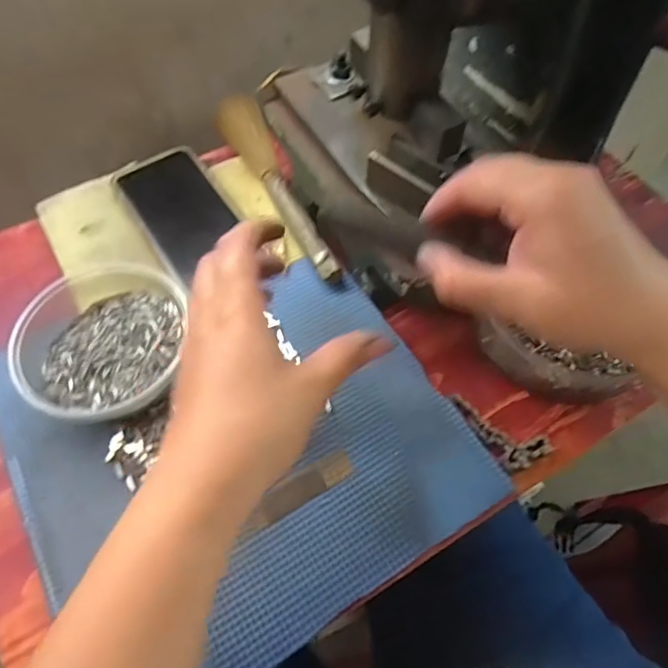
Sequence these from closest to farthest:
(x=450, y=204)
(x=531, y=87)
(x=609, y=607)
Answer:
1. (x=450, y=204)
2. (x=531, y=87)
3. (x=609, y=607)

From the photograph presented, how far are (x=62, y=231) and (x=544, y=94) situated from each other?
15.38 inches

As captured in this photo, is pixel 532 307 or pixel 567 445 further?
pixel 567 445

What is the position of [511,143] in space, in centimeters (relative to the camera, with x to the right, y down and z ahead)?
(13.2, -14.1, 39.0)

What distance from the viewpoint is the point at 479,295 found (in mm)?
240

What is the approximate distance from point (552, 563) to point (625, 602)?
0.201 metres

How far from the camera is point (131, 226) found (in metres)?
0.438

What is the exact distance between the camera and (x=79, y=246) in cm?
43.3

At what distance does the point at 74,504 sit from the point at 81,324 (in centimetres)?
12.4

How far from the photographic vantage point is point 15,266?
42.9 cm

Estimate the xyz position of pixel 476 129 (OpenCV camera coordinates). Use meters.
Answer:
(0.111, -0.160, 0.410)

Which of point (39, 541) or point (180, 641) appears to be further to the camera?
point (39, 541)

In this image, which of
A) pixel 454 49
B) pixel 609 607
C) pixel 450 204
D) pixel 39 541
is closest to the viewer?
pixel 450 204

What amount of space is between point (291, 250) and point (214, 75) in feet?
0.991

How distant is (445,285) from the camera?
9.72 inches

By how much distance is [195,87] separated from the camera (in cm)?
60.1

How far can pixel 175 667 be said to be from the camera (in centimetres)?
21.0

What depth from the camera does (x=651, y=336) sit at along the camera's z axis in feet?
0.735

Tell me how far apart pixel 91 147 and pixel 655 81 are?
77.1cm

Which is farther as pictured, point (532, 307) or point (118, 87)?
point (118, 87)

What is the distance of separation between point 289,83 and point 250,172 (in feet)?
0.295

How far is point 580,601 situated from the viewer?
1.487ft

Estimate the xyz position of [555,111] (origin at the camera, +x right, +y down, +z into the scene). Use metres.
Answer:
(0.153, -0.154, 0.362)
